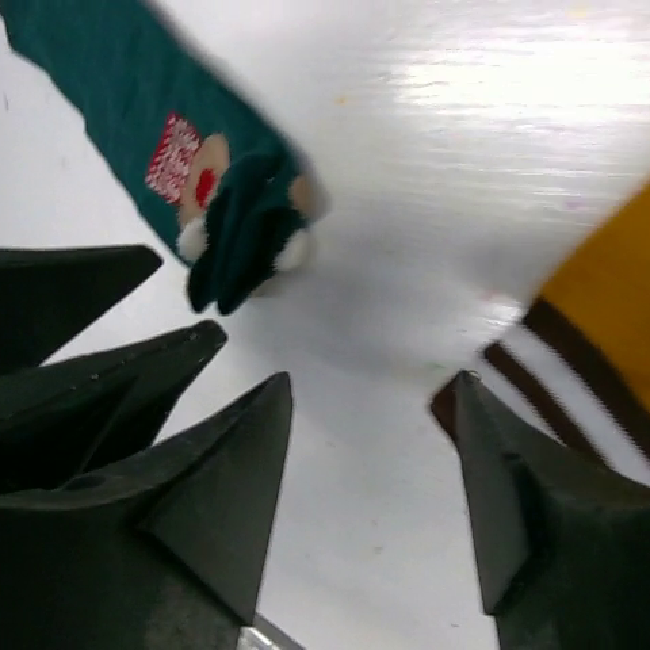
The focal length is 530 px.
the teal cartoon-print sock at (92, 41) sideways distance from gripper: left: 15.0 cm
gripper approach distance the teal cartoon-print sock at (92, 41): 20.2 cm
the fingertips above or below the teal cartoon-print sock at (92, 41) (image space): below
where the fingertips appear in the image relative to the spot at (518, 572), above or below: above
